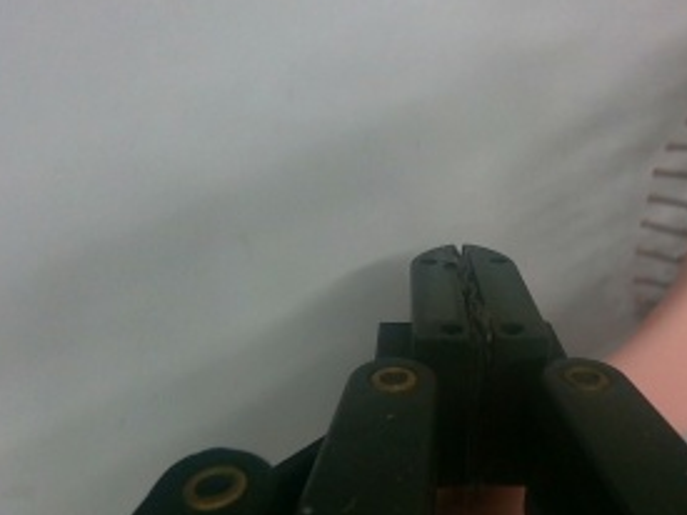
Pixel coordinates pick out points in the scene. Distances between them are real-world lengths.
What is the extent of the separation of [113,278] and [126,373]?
0.022 meters

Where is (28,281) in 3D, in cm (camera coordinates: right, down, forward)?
(-7.1, 0.6, 13.2)

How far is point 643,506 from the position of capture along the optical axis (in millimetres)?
47

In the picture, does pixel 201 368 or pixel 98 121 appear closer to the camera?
pixel 201 368

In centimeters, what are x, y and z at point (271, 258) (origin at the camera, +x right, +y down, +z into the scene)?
(-1.6, 0.0, 12.3)

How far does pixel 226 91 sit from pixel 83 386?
0.246 ft

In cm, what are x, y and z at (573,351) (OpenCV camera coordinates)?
(4.7, 1.9, 10.6)

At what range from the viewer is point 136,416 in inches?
4.66

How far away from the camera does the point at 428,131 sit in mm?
126

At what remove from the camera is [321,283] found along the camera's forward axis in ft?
0.393

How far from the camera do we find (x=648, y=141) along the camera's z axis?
0.381ft

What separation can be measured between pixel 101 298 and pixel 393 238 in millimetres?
67

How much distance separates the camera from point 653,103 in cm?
11.8

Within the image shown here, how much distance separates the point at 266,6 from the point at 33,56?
0.061 metres

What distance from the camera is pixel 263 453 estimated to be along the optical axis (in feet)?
0.366

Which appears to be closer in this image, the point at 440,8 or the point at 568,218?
the point at 568,218

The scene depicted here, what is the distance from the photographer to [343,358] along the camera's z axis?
11.4 cm

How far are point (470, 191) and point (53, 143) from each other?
0.102m

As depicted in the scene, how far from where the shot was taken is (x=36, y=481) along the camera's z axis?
0.118 meters

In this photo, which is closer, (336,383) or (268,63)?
(336,383)
